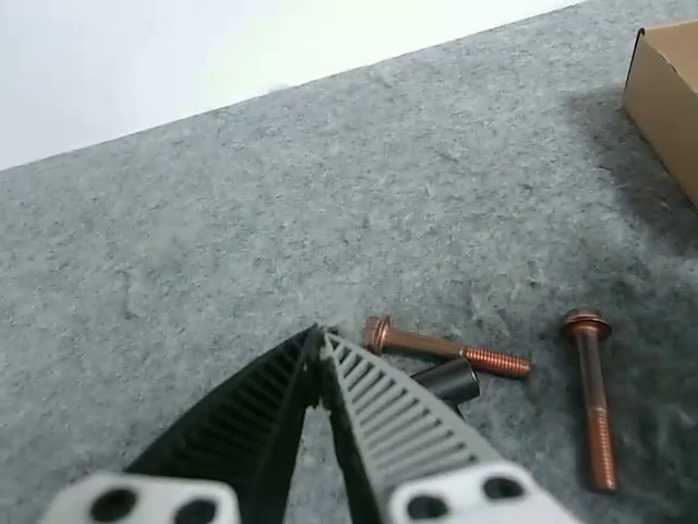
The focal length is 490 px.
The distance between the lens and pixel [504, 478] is 7.7 centimeters.
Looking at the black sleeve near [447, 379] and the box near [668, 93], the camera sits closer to the black sleeve.
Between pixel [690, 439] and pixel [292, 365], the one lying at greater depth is pixel [690, 439].
